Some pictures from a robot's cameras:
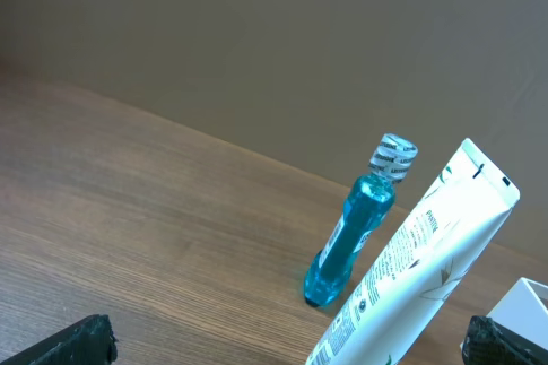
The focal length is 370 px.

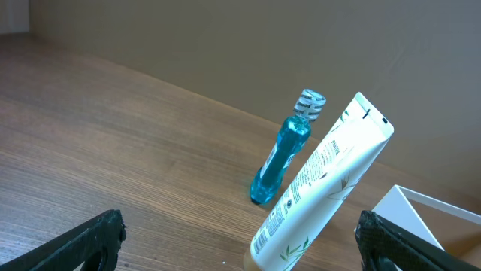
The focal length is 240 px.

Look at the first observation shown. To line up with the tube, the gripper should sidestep right.
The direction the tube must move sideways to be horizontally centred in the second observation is left.
